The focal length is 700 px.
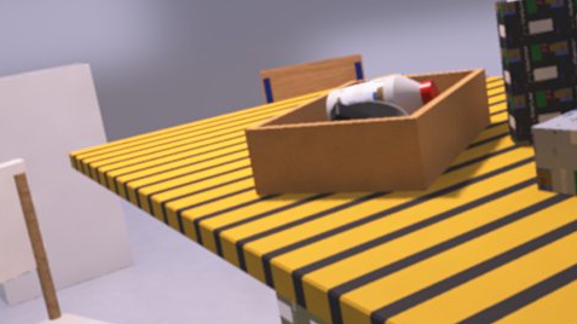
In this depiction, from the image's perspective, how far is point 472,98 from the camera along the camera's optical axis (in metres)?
0.860

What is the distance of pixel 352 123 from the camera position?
0.707 meters

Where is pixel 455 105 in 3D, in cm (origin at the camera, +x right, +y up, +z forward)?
(19.3, 6.5, 79.3)

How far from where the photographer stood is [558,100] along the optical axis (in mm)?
769

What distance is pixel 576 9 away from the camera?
29.24 inches

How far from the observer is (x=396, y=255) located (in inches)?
21.33

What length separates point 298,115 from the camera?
860mm

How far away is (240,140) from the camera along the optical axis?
1.124 m

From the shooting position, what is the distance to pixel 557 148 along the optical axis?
598mm

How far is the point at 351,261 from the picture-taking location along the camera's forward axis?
21.53 inches

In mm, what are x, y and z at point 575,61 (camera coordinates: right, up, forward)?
(322, 113, 756)

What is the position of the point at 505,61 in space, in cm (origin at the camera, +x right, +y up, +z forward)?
(25.0, 11.6, 78.3)

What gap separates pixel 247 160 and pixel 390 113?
253mm
